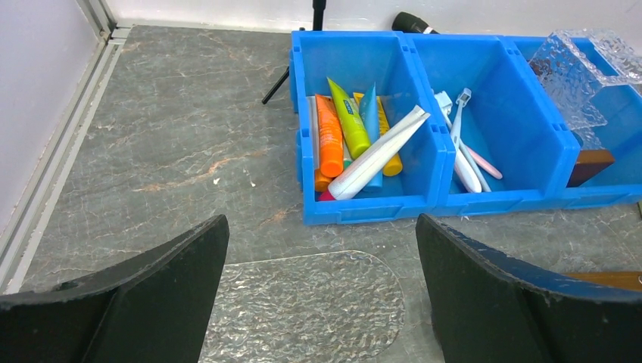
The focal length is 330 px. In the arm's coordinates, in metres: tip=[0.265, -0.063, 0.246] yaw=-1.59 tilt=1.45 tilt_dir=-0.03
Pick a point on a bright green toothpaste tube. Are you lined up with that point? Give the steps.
Bright green toothpaste tube: pixel (348, 121)
Going straight down, the gripper lands at: (302, 319)
Gap right in the picture ≈ 0.049 m
Gap up in the picture ≈ 0.228 m
Picture right, in the arm's axes = (cos(yaw), sin(yaw)) = (cos(-1.59), sin(-1.59)) = (-0.019, -1.000)
Picture up, in the arm's axes = (-sin(yaw), cos(yaw)) = (1.000, -0.019)
Move = gap right · picture right + gap up · picture up = 0.049 · (-0.019, -1.000) + 0.228 · (1.000, -0.019) = (0.227, -0.053) m
New position = tip + move = (0.265, -0.063) + (0.227, -0.053) = (0.492, -0.116) m
Length of the move = √(0.227² + (-0.053)²) = 0.233 m
Lined up (within 0.02 m)? 0.233 ≥ 0.02, so no
